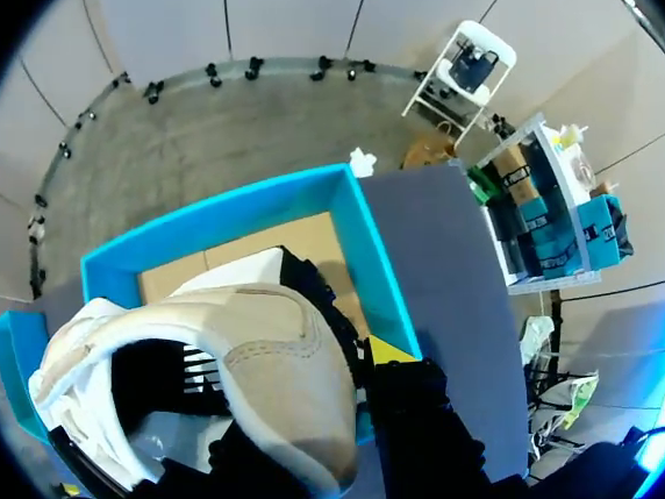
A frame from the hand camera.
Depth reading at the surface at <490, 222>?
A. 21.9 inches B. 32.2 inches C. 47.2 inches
C. 47.2 inches
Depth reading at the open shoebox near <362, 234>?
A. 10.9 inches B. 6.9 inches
A. 10.9 inches
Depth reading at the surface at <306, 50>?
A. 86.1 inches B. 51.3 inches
B. 51.3 inches
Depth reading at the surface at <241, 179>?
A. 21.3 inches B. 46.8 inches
B. 46.8 inches
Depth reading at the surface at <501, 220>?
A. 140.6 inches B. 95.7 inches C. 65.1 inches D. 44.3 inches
D. 44.3 inches
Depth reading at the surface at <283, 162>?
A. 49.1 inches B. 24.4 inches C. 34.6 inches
A. 49.1 inches
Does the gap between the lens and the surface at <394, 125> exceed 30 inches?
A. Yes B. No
A. Yes
